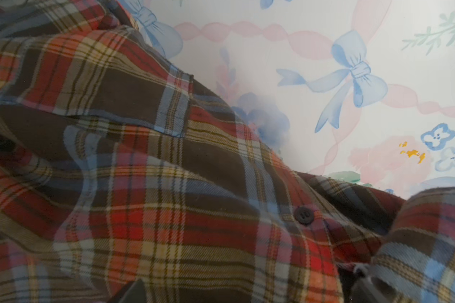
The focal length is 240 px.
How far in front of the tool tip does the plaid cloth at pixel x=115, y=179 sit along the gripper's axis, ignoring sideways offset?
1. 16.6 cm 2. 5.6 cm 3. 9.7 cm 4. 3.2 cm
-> 2
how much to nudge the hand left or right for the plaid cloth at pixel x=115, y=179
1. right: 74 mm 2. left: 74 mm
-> 2
